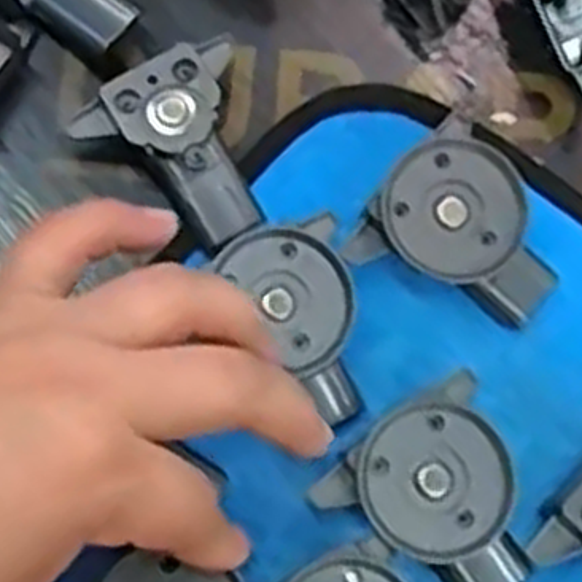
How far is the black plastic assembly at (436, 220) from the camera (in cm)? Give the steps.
Edge pixels: (385, 177), (551, 292)
Actual span ~ 6.1 cm
Span in the image = sqrt((551 - 385)**2 + (292 - 177)**2) = 202 px
Focal length ~ 1190 px
Distance from the camera = focal length * actual span / span in the image = 1190 * 6.1 / 202 = 35.9 cm
